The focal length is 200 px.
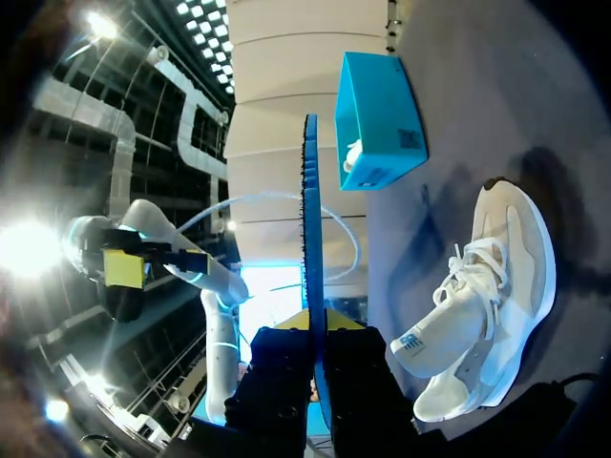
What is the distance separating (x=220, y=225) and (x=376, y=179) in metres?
7.062

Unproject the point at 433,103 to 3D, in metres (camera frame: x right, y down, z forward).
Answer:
(0.214, -0.245, 0.270)

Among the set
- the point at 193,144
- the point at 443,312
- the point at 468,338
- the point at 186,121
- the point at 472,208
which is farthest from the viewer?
the point at 193,144

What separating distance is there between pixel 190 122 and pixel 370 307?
6.946m

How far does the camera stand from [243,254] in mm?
2087

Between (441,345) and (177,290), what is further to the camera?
(177,290)

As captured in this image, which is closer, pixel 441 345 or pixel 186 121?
pixel 441 345

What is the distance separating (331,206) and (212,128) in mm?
6588

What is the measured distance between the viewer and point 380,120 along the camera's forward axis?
13.08 inches

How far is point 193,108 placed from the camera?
457.2 centimetres

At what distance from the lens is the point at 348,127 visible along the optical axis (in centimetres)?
69.2

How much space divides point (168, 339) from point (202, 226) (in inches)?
155.84

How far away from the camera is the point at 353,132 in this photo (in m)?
0.693

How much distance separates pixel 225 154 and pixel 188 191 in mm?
4896

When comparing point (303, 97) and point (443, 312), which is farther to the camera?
point (303, 97)

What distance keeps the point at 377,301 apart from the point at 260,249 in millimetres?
1544

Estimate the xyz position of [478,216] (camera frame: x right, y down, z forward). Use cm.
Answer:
(16.1, -1.9, 15.6)

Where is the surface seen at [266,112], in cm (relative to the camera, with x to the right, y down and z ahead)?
(-55.7, -130.6, 179.9)

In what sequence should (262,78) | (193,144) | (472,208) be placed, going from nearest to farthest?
(472,208), (262,78), (193,144)

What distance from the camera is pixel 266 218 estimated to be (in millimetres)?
1948

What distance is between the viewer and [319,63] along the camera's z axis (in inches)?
62.66

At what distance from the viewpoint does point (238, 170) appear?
179.3 centimetres

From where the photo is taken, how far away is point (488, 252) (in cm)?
13.1
